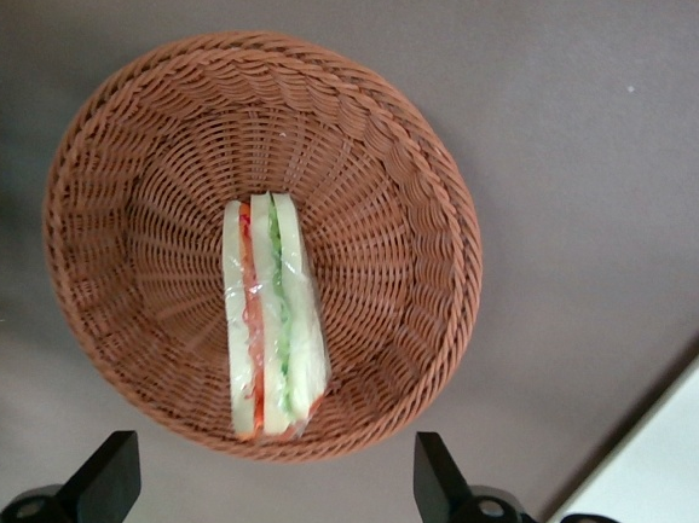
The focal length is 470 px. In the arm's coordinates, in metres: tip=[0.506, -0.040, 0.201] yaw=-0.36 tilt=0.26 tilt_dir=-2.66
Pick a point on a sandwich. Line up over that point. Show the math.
Sandwich: at (269, 320)
Spot straight below the gripper: (341, 272)
Gap right in the picture ≈ -0.034 m
Gap up in the picture ≈ -0.007 m
Picture right, in the arm's axes = (cos(yaw), sin(yaw)) = (cos(-0.36), sin(-0.36)) = (0.936, -0.352)
Picture up, in the arm's axes = (-sin(yaw), cos(yaw)) = (0.352, 0.936)
Move = gap right · picture right + gap up · picture up = -0.034 · (0.936, -0.352) + (-0.007) · (0.352, 0.936) = (-0.034, 0.005) m
Goal = tip + move = (0.506, -0.040) + (-0.034, 0.005) = (0.472, -0.035) m
Distance to move = √((-0.034)² + 0.005²) = 0.034 m
Lined up already (within 0.02 m)? 0.034 ≥ 0.02, so no
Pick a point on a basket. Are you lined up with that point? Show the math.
Basket: at (143, 209)
Spot straight below the gripper: (341, 272)
Gap right in the picture ≈ -0.149 m
Gap up in the picture ≈ 0.039 m
Picture right, in the arm's axes = (cos(yaw), sin(yaw)) = (cos(-0.36), sin(-0.36)) = (0.936, -0.352)
Picture up, in the arm's axes = (-sin(yaw), cos(yaw)) = (0.352, 0.936)
Move = gap right · picture right + gap up · picture up = -0.149 · (0.936, -0.352) + 0.039 · (0.352, 0.936) = (-0.126, 0.089) m
Goal = tip + move = (0.506, -0.040) + (-0.126, 0.089) = (0.380, 0.049) m
Distance to move = √((-0.126)² + 0.089²) = 0.154 m
Lined up (within 0.02 m)? 0.154 ≥ 0.02, so no
